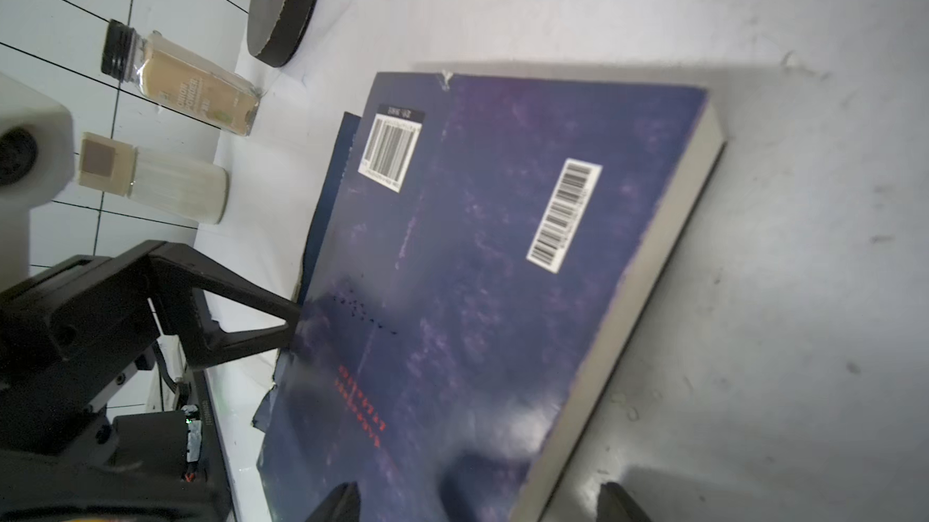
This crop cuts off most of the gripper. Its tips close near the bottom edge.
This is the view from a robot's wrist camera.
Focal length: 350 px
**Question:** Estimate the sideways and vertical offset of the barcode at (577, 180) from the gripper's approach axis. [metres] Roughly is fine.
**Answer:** Move the gripper 0.02m to the right and 0.07m up.

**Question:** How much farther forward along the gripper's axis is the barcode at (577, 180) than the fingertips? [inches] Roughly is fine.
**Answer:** Estimated 1in.

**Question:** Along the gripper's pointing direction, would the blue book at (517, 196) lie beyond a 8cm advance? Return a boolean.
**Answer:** false

